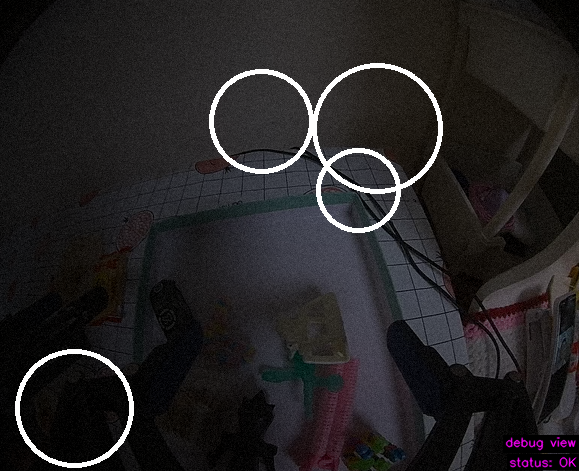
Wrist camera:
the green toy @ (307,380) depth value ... 6 inches
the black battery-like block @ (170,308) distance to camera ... 7 inches
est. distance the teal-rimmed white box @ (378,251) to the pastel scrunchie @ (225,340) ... 6 inches
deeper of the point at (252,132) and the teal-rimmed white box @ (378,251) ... the point at (252,132)
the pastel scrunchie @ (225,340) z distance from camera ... 6 inches
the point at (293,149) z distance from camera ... 12 inches
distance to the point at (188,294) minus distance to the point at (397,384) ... 2 inches
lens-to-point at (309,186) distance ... 10 inches
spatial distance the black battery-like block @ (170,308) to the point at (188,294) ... 1 inch
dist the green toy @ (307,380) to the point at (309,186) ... 7 inches
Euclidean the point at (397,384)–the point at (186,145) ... 16 inches
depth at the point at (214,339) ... 6 inches
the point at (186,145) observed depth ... 13 inches
